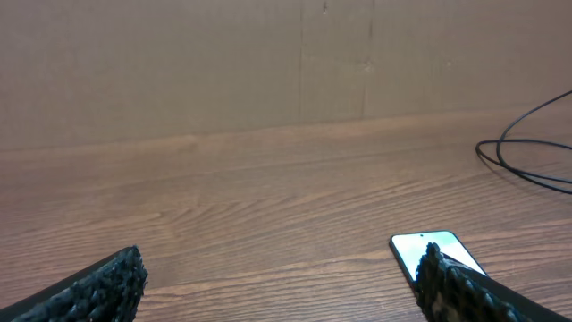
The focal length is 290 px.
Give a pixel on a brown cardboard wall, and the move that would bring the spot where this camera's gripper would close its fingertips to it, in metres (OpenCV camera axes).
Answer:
[267,62], offset (-0.036, -0.230, 0.477)

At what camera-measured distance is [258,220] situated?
369 millimetres

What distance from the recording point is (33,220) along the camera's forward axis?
37.7 cm

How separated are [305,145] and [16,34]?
0.521 meters

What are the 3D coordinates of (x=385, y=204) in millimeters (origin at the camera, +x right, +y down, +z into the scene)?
(134, 58, 392)

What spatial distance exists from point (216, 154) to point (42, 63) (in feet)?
1.117

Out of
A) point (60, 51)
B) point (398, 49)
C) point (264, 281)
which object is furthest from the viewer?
point (398, 49)

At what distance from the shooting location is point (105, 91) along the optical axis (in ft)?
1.778

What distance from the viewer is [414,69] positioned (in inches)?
24.95

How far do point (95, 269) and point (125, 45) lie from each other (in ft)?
1.815

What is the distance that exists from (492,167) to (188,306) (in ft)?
1.609

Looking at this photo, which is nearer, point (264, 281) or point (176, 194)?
point (264, 281)

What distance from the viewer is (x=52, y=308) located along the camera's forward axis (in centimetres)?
6.0

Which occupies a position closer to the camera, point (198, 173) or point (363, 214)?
point (363, 214)

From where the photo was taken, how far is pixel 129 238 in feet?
1.131

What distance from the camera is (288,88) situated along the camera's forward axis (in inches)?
23.74

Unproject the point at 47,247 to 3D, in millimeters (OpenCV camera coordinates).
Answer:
(-278, 100, 335)

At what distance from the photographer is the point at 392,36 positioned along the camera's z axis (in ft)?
1.949
